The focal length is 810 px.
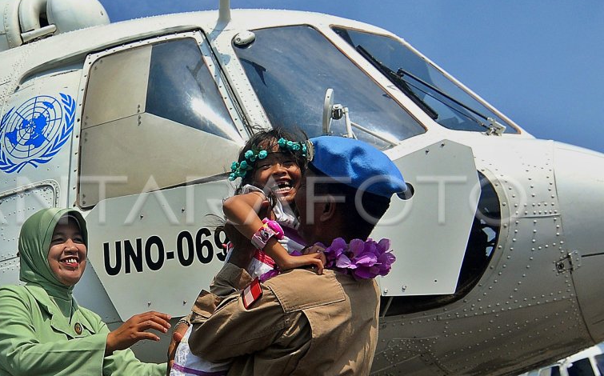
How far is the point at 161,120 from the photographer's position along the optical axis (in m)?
4.00

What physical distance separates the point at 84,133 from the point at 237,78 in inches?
32.8

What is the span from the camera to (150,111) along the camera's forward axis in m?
4.05

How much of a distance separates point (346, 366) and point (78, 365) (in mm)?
839

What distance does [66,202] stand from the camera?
391 cm

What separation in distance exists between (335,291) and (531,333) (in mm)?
1895

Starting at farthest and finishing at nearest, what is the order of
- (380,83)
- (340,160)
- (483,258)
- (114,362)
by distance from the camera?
(380,83), (483,258), (114,362), (340,160)

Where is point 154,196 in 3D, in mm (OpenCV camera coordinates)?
(-689, 39, 3766)

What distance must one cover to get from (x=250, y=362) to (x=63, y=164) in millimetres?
2363

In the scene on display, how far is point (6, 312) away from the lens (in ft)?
8.07

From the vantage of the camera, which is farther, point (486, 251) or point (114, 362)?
point (486, 251)

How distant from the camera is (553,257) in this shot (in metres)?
3.54

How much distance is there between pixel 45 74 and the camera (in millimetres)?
4536

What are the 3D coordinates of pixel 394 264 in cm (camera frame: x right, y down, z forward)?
(39, 32, 343)

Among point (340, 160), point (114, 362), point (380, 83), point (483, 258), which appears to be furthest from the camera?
point (380, 83)

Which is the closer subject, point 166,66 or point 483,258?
point 483,258

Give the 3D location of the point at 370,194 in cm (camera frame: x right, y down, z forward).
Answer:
(18, 2, 214)

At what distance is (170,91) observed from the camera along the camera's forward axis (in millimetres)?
4082

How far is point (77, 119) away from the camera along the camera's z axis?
4.14 m

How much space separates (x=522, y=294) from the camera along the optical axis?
353 cm

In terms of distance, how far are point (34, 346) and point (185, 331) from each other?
446 mm

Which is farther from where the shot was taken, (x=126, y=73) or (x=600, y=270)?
(x=126, y=73)

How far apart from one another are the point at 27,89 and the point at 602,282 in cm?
309
